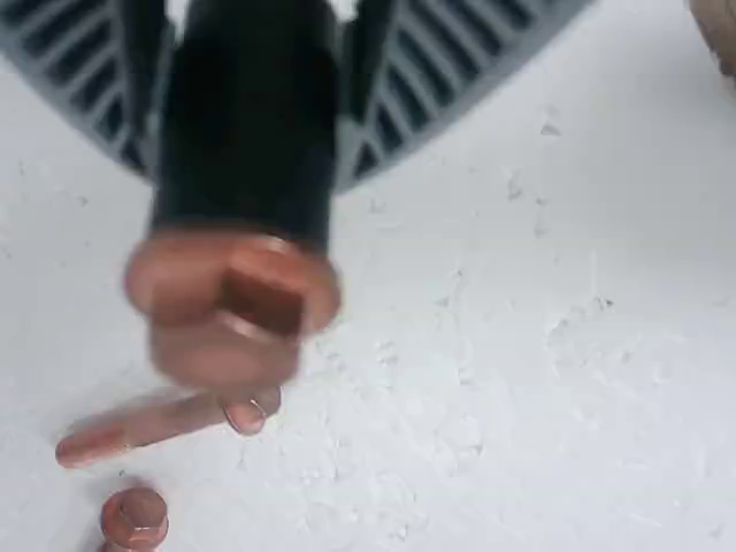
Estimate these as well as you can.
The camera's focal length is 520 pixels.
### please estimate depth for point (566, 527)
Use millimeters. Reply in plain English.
It's 208 mm away.

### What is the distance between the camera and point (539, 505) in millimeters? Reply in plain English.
About 211 mm from the camera.

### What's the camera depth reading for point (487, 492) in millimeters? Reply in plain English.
Roughly 213 mm.

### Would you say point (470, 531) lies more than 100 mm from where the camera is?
yes

